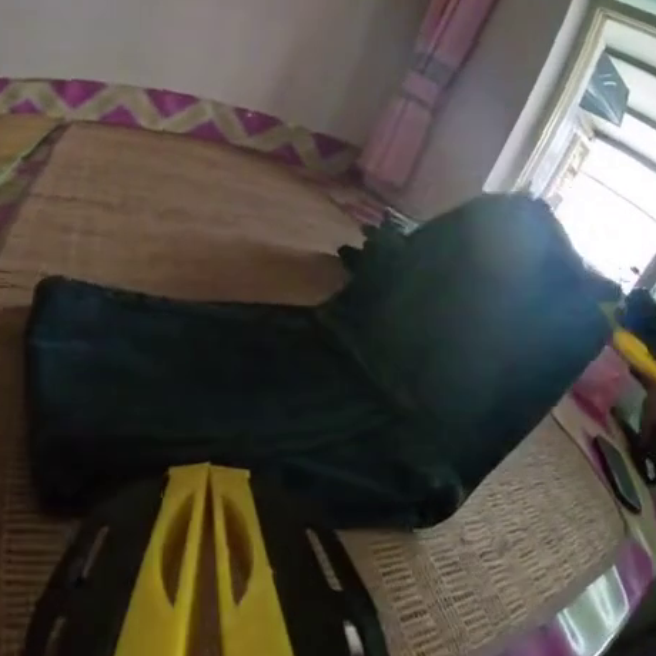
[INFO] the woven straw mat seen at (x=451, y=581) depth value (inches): 11.8
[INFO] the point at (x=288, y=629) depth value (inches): 2.4
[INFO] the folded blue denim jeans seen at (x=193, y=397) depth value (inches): 11.5
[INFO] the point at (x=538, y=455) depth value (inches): 22.3
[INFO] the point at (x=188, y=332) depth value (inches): 14.1
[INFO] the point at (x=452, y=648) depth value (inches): 9.6
